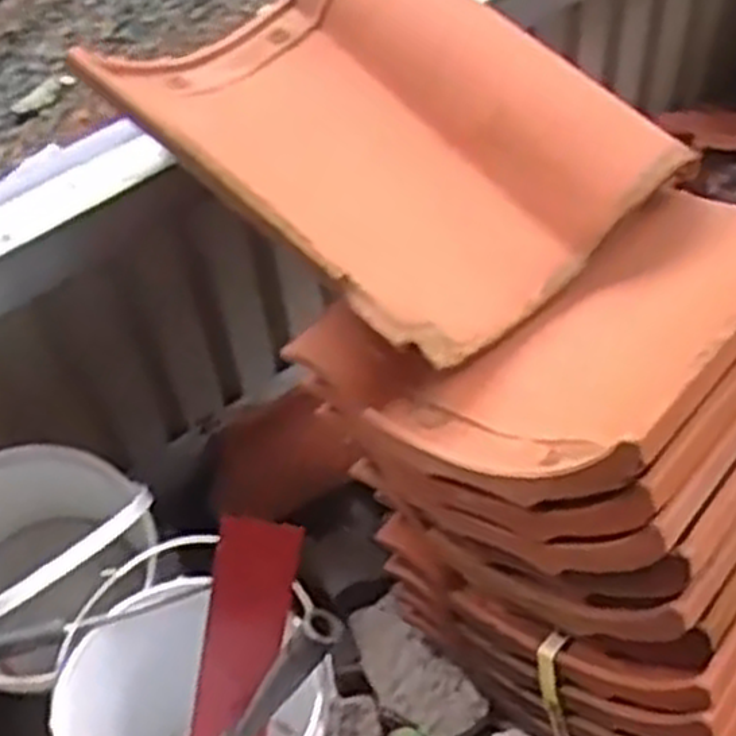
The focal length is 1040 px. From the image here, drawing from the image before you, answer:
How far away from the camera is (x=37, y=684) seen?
70.9 cm

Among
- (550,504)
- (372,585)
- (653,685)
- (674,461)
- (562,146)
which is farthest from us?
(372,585)

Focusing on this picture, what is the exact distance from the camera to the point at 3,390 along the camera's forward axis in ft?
2.754

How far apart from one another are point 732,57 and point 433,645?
2.802 feet

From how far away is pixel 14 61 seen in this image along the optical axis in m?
1.979

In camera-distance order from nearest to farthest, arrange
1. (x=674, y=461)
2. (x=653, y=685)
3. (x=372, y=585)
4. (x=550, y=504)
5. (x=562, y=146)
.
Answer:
(x=674, y=461)
(x=550, y=504)
(x=653, y=685)
(x=562, y=146)
(x=372, y=585)

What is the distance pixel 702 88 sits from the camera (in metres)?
1.321

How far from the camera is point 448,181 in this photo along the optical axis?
733 mm

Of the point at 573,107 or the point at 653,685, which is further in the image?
the point at 573,107

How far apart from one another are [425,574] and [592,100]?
365 mm

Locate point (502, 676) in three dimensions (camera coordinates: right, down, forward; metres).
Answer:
(0.098, 0.224, 0.750)

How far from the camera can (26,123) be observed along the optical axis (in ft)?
5.997

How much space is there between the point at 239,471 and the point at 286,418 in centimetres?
7.0

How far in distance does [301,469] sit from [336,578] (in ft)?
0.354

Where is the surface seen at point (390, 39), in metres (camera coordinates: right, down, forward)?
(0.017, -0.245, 0.787)

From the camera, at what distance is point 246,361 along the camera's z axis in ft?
3.310

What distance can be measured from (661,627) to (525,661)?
0.538 feet

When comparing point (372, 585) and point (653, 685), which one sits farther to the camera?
point (372, 585)

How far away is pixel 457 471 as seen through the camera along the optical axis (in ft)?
2.009

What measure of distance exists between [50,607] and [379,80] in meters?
0.443

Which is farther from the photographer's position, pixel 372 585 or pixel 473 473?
pixel 372 585

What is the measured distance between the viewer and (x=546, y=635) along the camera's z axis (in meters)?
0.695

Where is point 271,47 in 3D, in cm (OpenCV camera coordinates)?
(-7.3, -24.2, 79.5)
